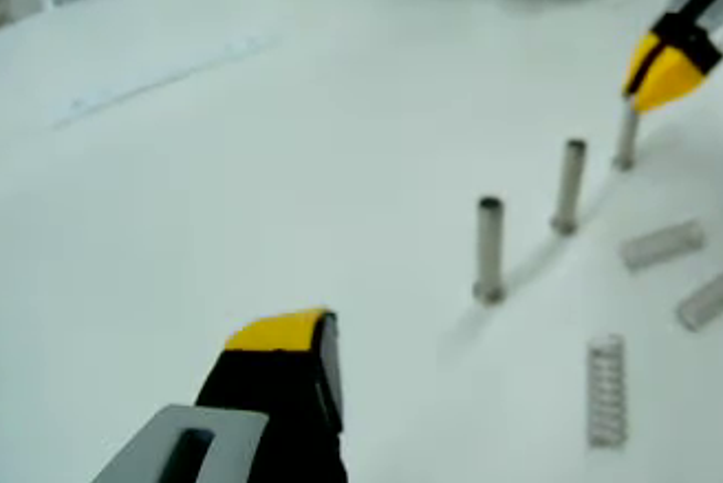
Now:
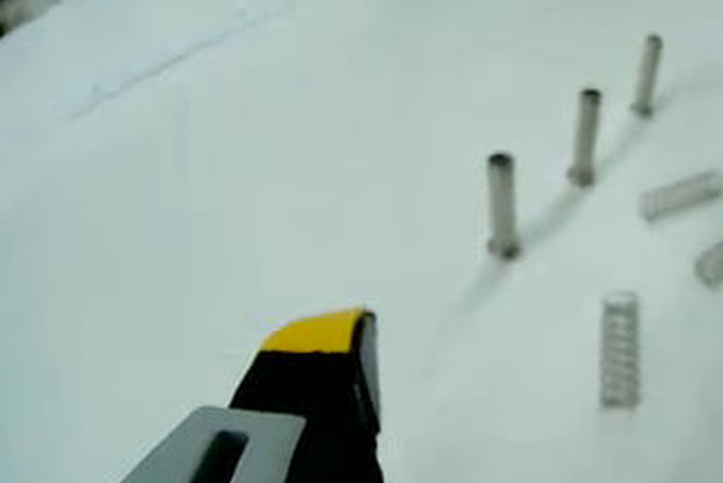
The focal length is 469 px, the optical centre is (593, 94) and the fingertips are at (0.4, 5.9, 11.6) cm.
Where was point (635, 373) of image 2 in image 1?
[622, 414]
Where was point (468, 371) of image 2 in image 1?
[454, 407]
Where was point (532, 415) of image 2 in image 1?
[519, 453]
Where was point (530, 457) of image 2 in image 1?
out of view
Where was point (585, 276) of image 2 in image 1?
[568, 321]
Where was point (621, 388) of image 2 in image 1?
[608, 428]
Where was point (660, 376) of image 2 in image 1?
[646, 417]
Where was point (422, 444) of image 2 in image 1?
[409, 476]
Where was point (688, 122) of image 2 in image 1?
[668, 175]
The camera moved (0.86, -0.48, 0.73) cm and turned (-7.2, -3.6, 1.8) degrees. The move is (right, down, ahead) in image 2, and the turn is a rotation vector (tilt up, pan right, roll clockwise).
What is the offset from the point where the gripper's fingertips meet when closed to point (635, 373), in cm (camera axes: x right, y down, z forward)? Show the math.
Match in image 1: (622, 414)
Lens distortion: too large to triangulate
Depth by eye ≈ 16.9 cm
Right of the camera ≈ 1.8 cm
Down from the camera ≈ 11.6 cm
From the fingertips = (right, down, depth) − fingertips = (1.8, 11.6, 16.9) − (0.4, 5.9, 11.6) = (1.4, 5.7, 5.3) cm
Between the fingers? no
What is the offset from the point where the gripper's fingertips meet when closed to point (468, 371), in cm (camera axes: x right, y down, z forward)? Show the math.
Match in image 1: (454, 407)
Lens distortion: too large to triangulate
Depth by eye ≈ 16.2 cm
Right of the camera ≈ -5.1 cm
Down from the camera ≈ 11.3 cm
From the fingertips = (right, down, depth) − fingertips = (-5.1, 11.3, 16.2) − (0.4, 5.9, 11.6) = (-5.5, 5.4, 4.6) cm
Between the fingers? no
